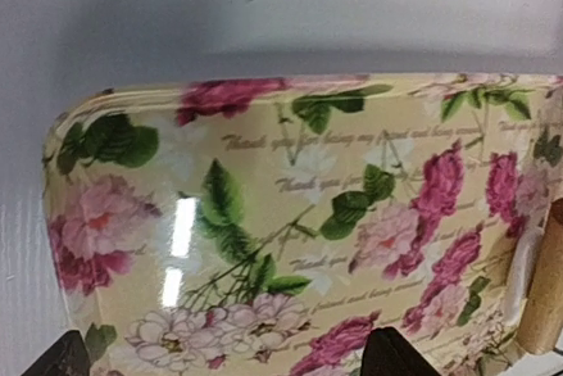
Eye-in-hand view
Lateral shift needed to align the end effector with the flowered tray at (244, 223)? 0.4 cm right
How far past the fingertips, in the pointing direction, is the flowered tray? about 6.3 cm
